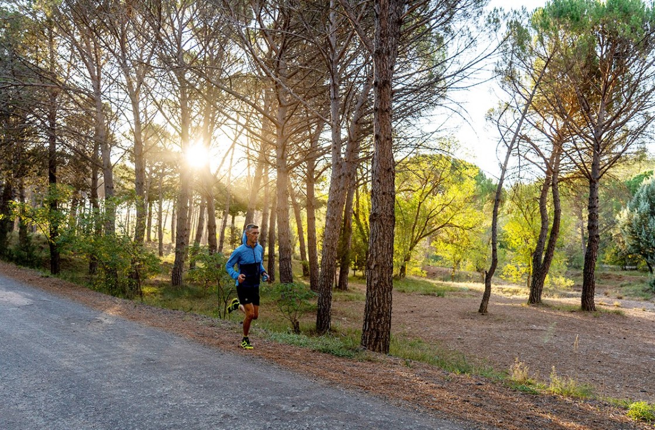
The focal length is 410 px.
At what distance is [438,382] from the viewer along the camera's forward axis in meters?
5.09

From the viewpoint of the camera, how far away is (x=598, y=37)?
1473cm

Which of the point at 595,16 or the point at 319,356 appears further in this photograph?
the point at 595,16

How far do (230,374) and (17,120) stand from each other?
19.0m

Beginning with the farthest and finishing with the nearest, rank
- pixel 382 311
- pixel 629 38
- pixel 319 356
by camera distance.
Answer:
pixel 629 38 → pixel 382 311 → pixel 319 356

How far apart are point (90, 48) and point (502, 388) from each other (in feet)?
55.6

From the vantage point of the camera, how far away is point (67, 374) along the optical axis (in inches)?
178

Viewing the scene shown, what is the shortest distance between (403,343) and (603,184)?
40.6ft

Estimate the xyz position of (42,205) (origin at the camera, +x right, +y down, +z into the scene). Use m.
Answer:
(-9.99, -0.34, 14.27)

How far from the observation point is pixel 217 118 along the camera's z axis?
16.9 m

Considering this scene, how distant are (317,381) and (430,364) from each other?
8.25 ft

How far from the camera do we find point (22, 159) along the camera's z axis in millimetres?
18172

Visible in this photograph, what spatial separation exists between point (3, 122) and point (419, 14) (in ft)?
61.3

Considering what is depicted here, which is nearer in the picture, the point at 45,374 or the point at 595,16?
the point at 45,374

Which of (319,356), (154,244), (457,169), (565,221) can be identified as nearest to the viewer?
(319,356)

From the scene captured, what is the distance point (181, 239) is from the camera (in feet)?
50.9

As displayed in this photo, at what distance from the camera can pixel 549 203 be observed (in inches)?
903

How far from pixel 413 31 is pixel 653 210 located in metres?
27.9

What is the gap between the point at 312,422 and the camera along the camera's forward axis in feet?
11.9

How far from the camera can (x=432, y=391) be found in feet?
15.3

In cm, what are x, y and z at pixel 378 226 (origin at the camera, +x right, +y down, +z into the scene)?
(90, 21, 722)

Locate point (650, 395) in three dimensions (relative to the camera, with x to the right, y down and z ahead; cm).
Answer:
(513, 288, 646)

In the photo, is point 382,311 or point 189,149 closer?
point 382,311
